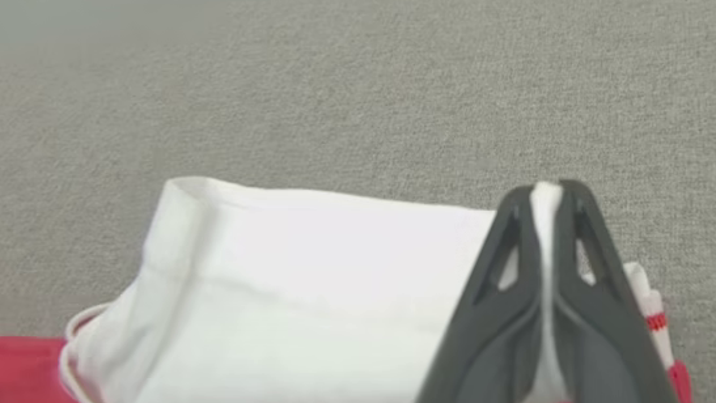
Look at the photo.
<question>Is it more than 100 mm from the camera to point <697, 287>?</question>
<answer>Yes.</answer>
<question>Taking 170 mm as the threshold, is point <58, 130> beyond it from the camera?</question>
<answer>Yes.</answer>
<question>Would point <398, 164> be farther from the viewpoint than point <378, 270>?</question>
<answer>Yes.</answer>
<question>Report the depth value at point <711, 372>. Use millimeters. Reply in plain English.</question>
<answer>Estimated at 148 mm.</answer>
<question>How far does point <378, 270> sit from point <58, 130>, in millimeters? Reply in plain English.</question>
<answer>They're about 307 mm apart.</answer>
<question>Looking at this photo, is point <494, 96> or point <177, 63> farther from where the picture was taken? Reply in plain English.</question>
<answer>The more distant is point <177, 63>.</answer>
